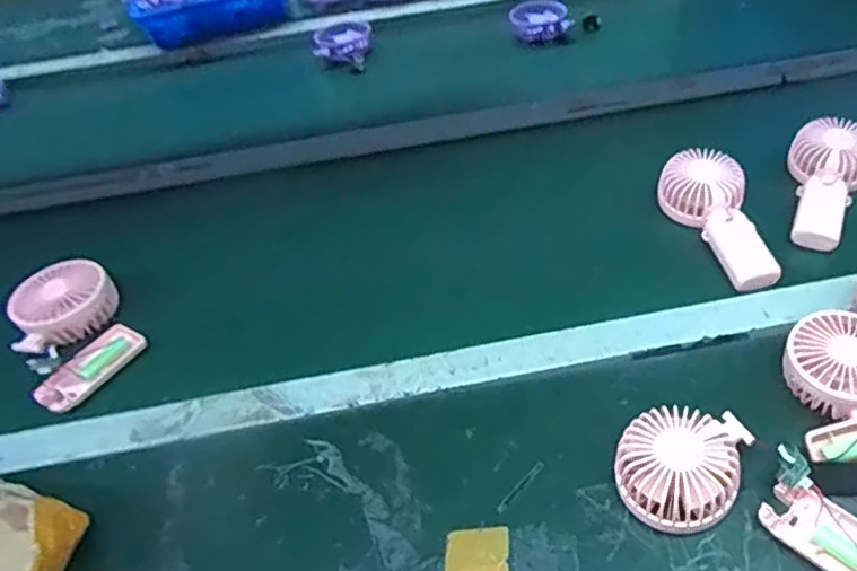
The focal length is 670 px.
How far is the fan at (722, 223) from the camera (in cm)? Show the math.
Edges: (686, 149), (741, 294)
Actual size ≈ 15.6 cm
Size in pixels = √((741 − 686)² + (294 − 149)²) = 155 px
Depth = focal length × actual size ÷ size in pixels = 670 × 15.6 ÷ 155 = 67.4 cm
